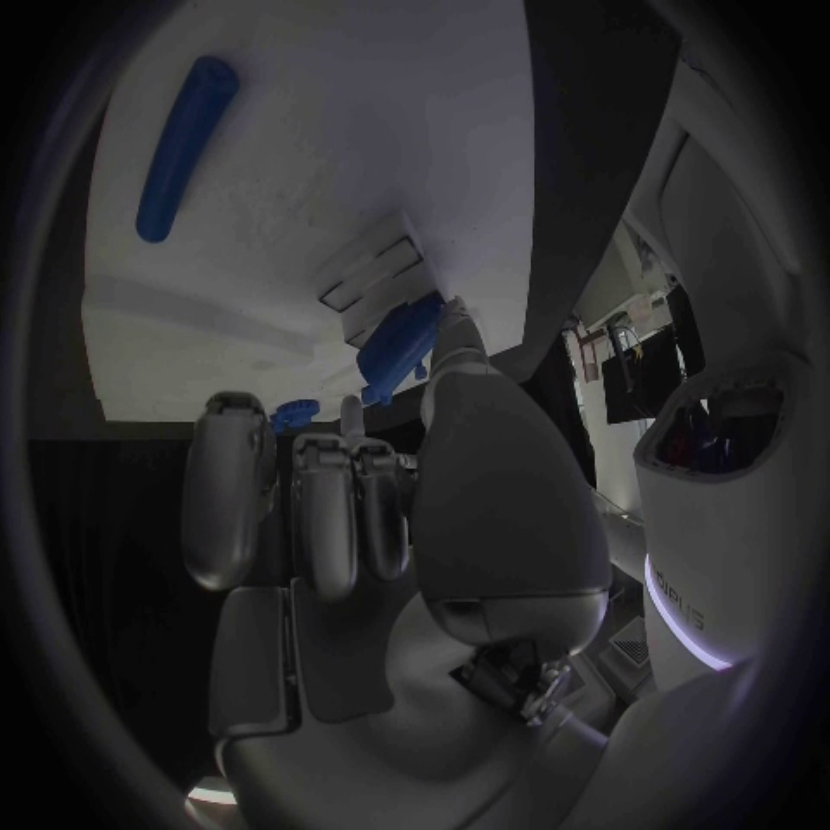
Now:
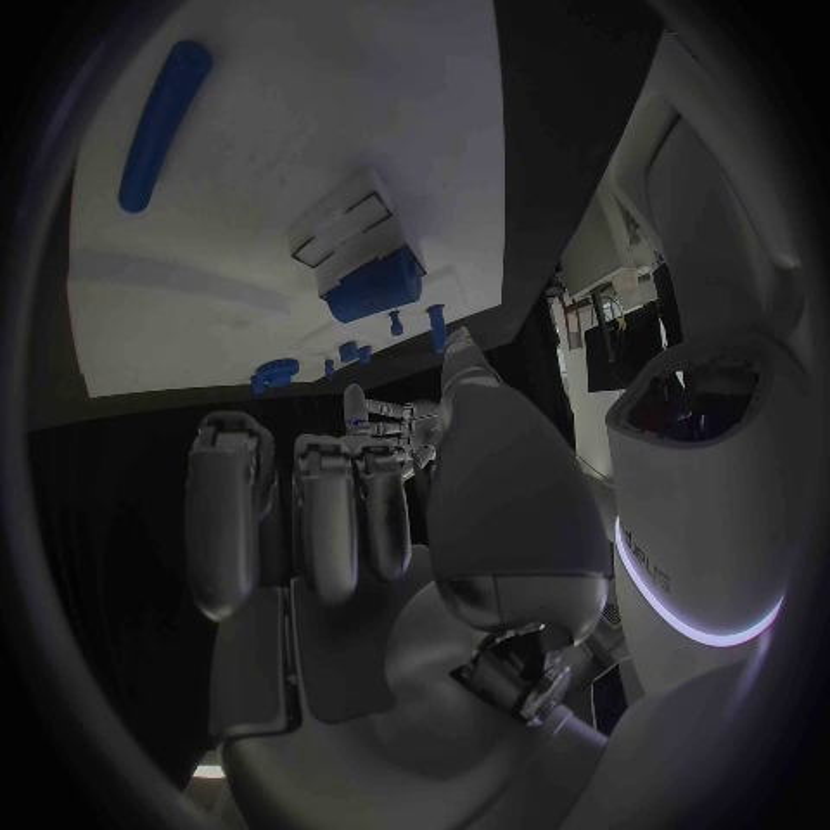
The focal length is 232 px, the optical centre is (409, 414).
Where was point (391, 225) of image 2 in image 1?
[421, 270]
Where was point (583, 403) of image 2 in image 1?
[603, 436]
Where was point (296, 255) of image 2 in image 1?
[323, 298]
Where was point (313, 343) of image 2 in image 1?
[335, 385]
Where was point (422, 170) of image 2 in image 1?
[452, 213]
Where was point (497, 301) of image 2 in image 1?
[518, 341]
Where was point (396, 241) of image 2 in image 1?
[426, 286]
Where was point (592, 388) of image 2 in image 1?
[611, 420]
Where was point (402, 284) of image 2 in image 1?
[427, 327]
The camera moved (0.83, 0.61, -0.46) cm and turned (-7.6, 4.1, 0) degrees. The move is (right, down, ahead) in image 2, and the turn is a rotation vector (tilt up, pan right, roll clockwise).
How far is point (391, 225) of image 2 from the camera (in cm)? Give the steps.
In image 1: (421, 270)
Lens distortion: too large to triangulate
Depth by eye: about 10.9 cm
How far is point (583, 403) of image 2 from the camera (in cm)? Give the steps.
In image 1: (603, 436)
Lens distortion: too large to triangulate
Depth by eye: about 234.3 cm
